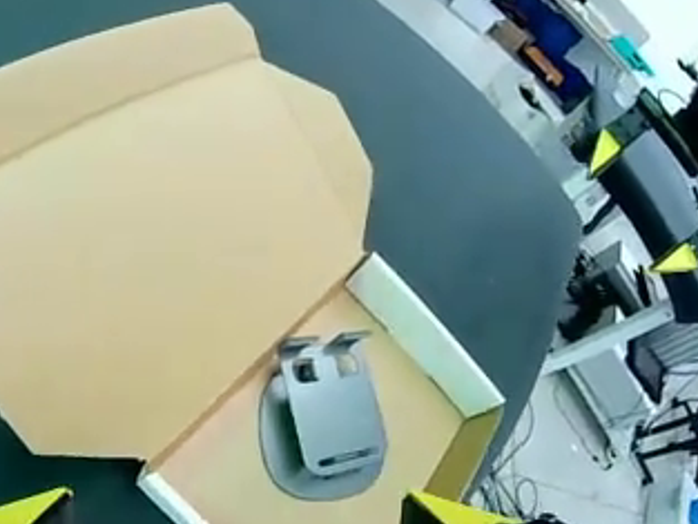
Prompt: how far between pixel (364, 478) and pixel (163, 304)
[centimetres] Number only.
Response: 16.1

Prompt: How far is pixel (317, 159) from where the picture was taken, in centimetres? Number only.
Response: 28.1

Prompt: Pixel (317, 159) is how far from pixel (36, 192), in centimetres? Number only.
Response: 16.5

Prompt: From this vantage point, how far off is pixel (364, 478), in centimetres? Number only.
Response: 26.2

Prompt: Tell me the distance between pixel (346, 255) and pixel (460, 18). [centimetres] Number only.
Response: 396.4

